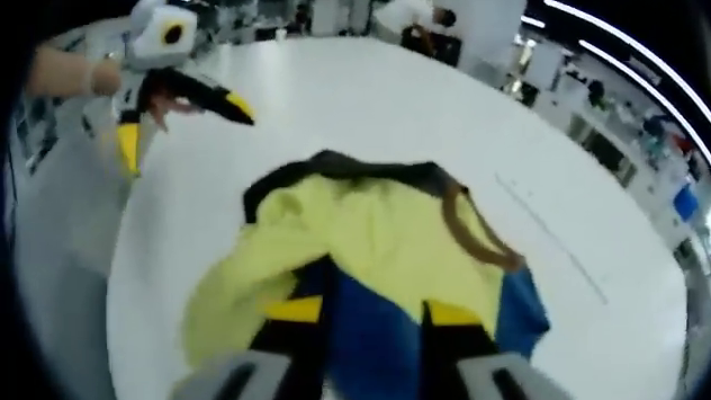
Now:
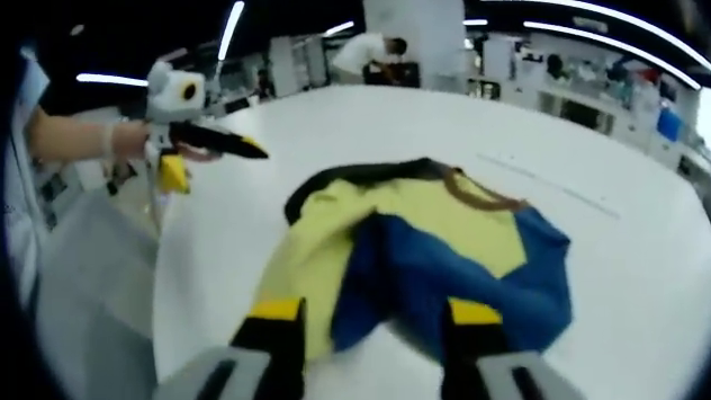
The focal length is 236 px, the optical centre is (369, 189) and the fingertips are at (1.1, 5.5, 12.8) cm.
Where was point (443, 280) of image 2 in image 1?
[390, 357]
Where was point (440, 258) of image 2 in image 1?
[392, 327]
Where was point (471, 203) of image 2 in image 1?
[464, 242]
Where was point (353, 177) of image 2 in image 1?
[337, 174]
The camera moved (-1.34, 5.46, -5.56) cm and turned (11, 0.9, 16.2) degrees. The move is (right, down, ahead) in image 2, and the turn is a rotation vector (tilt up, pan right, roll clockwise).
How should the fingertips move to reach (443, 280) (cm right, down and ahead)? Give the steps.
Match in image 1: (390, 357)
Lens distortion: too large to triangulate
Depth by eye ≈ 15.2 cm
Right of the camera ≈ 5.3 cm
Down from the camera ≈ 6.4 cm
Offset = (right, down, depth) - fingertips = (5.3, 6.4, 15.2) - (1.1, 5.5, 12.8) = (4.2, 0.9, 2.4) cm
If I closed now, would that point be between the fingertips? no
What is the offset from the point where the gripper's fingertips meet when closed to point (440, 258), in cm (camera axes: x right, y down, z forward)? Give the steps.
Match in image 1: (392, 327)
Lens distortion: too large to triangulate
Depth by eye ≈ 16.0 cm
Right of the camera ≈ 5.1 cm
Down from the camera ≈ 5.0 cm
Offset = (right, down, depth) - fingertips = (5.1, 5.0, 16.0) - (1.1, 5.5, 12.8) = (4.0, -0.5, 3.2) cm
If I closed now, would that point be between the fingertips? no
